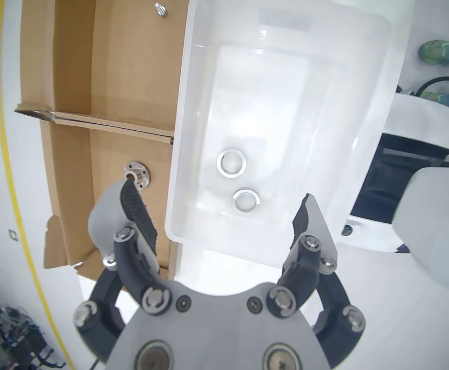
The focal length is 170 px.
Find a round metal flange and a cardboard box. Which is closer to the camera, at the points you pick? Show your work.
Round metal flange: at (136, 171), depth ≈ 31.1 cm
Cardboard box: at (100, 64), depth ≈ 27.7 cm
Comparison: 27.7 < 31.1
Closer to the camera: cardboard box
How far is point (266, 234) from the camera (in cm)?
29.8
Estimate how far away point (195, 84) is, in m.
0.21
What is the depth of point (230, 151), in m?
0.28
